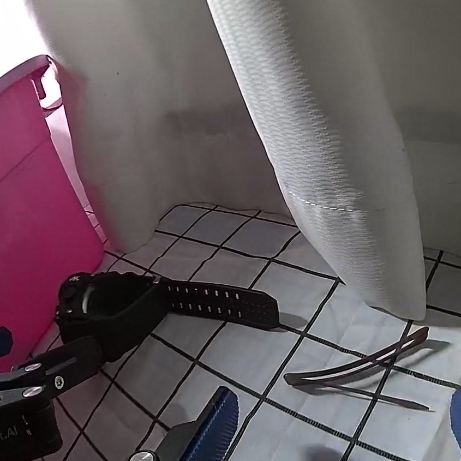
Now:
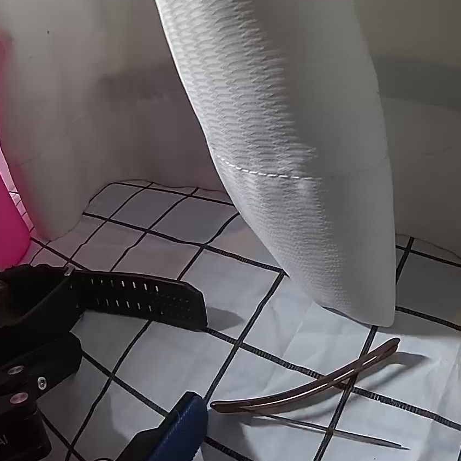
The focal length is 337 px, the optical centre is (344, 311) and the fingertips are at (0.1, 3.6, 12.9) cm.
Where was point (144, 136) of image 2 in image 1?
[211, 166]
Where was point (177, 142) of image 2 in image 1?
[242, 172]
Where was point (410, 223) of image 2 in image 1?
[439, 239]
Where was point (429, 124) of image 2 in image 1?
[446, 160]
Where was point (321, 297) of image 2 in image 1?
[368, 297]
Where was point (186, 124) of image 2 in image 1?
[250, 158]
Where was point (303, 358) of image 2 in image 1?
[355, 344]
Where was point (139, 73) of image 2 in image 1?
[204, 111]
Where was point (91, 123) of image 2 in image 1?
[160, 152]
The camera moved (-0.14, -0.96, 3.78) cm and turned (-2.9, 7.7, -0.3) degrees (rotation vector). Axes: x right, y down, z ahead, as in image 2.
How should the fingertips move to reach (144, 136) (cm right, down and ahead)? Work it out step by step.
In image 1: (211, 166)
Lens distortion: too large to triangulate
Depth by eye: about 16.9 cm
Right of the camera: about -13.0 cm
Down from the camera: about -11.4 cm
Offset = (right, down, depth) - fingertips = (-13.0, -11.4, 16.9) - (0.1, 3.6, 12.9) = (-13.1, -15.0, 4.0) cm
Between the fingers? no
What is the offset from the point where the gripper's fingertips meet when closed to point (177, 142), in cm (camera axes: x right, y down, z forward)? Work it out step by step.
In image 1: (242, 172)
Lens distortion: too large to triangulate
Depth by eye: about 16.6 cm
Right of the camera: about -10.1 cm
Down from the camera: about -10.2 cm
Offset = (right, down, depth) - fingertips = (-10.1, -10.2, 16.6) - (0.1, 3.6, 12.9) = (-10.2, -13.8, 3.7) cm
Between the fingers? no
